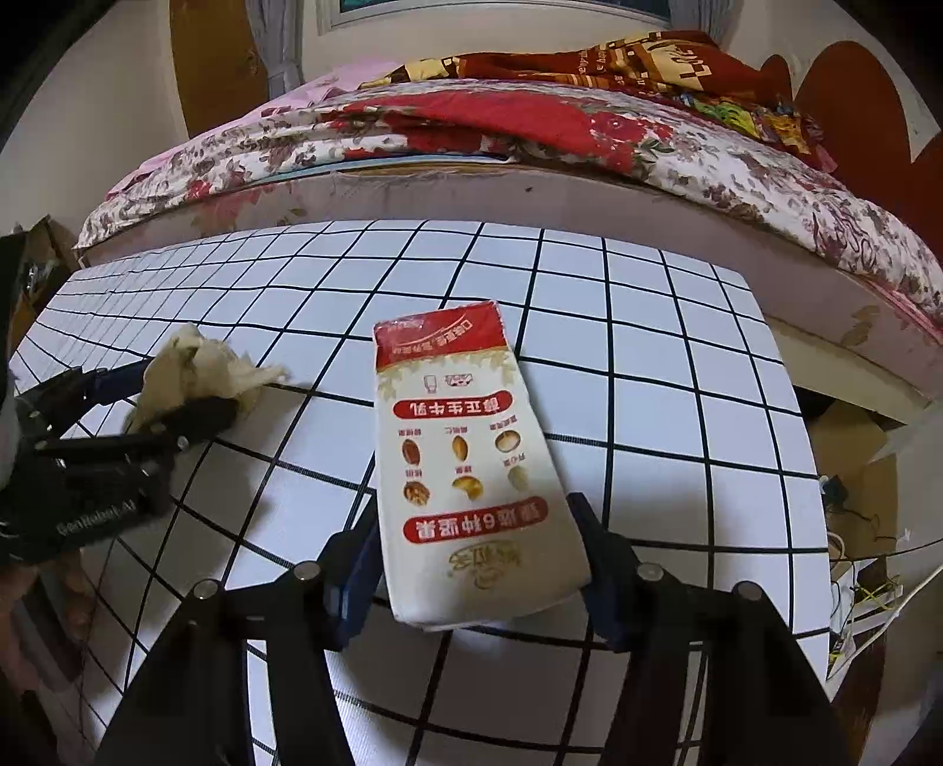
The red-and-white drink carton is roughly 4.9 centimeters across.
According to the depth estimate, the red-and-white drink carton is 10.7 centimeters from the camera.
